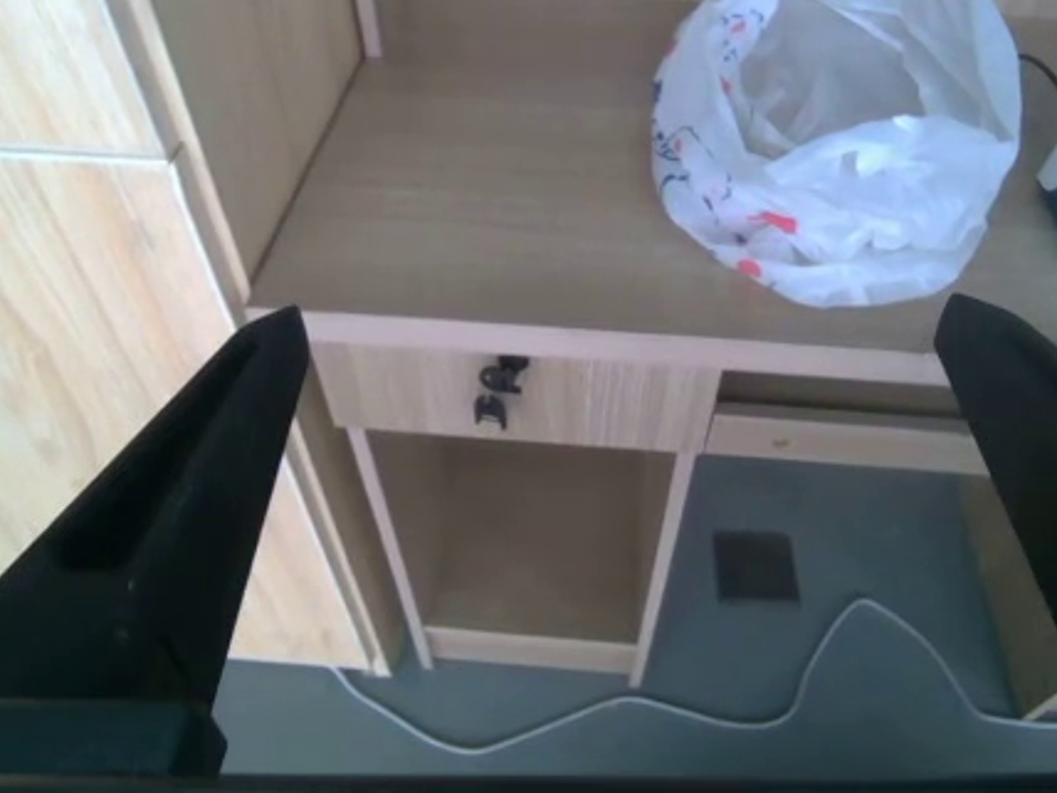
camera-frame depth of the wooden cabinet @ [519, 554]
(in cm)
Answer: 105.5 centimetres
